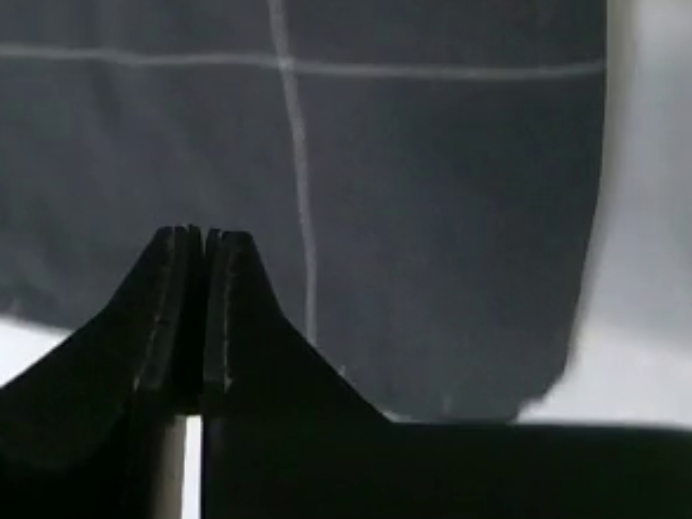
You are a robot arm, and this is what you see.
| farther one between pixel 589,12 and pixel 197,206 | pixel 197,206 |
| camera depth of pixel 461,418 | 227 mm |
| camera-to-pixel 631,340 distance | 207 mm |
| pixel 239,57 z-depth | 196 mm |
| pixel 608,277 observed depth | 200 mm |
| real distance pixel 197,206 to pixel 631,340 | 100 mm |
| pixel 154,211 z distance from camera | 222 mm |
